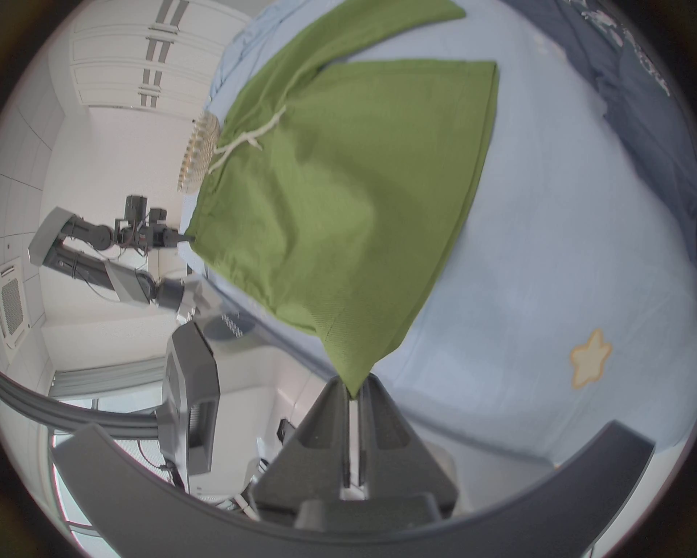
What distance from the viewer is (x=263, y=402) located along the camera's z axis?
168 millimetres

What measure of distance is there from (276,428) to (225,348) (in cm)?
10.6

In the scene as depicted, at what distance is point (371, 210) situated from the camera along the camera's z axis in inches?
4.71

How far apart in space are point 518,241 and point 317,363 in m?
0.203

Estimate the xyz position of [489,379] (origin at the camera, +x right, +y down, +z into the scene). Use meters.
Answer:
(0.093, 0.065, 0.097)

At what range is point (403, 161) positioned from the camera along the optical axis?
0.114 metres

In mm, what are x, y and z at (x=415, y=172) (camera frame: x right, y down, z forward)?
(45, -71, 110)

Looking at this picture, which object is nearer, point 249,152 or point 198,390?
point 198,390

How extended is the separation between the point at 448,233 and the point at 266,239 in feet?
0.595

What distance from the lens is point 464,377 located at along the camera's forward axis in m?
0.107

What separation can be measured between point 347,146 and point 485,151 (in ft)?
0.342

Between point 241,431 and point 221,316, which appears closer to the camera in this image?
point 241,431

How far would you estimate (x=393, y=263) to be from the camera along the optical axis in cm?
11.4

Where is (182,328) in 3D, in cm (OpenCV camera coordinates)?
(-24.1, 7.2, 21.5)

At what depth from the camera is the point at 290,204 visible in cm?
17.7

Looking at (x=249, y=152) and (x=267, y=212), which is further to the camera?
(x=249, y=152)

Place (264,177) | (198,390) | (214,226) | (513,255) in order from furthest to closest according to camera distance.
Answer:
(214,226) > (264,177) > (198,390) > (513,255)

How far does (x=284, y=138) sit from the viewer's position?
181mm

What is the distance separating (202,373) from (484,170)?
0.300 m

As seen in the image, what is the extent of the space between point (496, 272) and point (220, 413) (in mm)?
277

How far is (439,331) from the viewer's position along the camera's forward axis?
0.388ft

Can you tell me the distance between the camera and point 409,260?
112 mm

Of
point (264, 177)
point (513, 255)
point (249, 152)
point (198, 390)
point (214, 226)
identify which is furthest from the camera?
point (214, 226)
